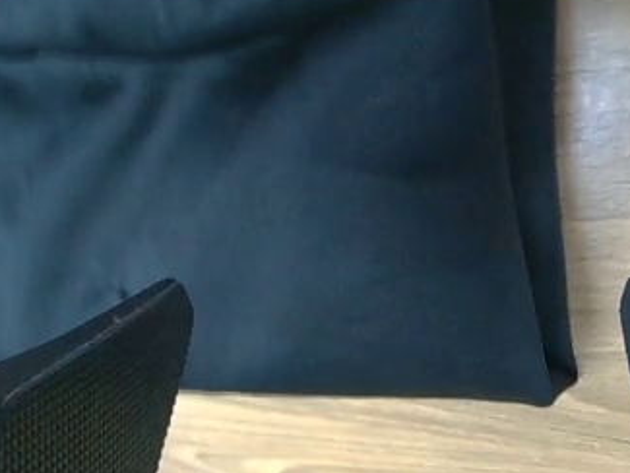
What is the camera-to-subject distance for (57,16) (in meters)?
0.169

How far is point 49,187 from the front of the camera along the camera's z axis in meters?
0.236

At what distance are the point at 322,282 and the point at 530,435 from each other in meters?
0.102

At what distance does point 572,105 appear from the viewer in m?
0.178

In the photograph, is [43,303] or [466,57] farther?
[43,303]

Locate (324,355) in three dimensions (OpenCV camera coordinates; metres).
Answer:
(0.003, 0.032, 0.208)

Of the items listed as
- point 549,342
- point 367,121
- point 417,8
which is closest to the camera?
point 417,8

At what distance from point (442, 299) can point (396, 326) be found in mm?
15

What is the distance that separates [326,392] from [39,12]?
4.89 inches

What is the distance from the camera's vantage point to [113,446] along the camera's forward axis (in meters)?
0.121

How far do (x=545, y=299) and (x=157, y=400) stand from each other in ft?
0.371

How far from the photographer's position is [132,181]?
8.77 inches

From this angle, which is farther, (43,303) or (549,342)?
(43,303)

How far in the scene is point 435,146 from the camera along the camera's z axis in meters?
0.157

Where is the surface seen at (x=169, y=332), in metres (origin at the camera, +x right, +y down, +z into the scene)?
(-0.025, 0.017, 0.144)

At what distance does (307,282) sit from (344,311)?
0.012 meters

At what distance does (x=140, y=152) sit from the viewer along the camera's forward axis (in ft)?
0.720

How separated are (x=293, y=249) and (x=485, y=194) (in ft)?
0.171

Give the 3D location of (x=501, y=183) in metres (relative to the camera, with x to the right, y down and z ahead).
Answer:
(0.041, -0.012, 0.162)

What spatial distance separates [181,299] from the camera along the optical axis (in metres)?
0.150

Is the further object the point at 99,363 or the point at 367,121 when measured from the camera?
the point at 367,121

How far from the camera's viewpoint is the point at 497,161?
158 millimetres

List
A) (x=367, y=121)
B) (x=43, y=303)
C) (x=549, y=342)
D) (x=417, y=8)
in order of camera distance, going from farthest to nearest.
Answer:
(x=43, y=303)
(x=549, y=342)
(x=367, y=121)
(x=417, y=8)
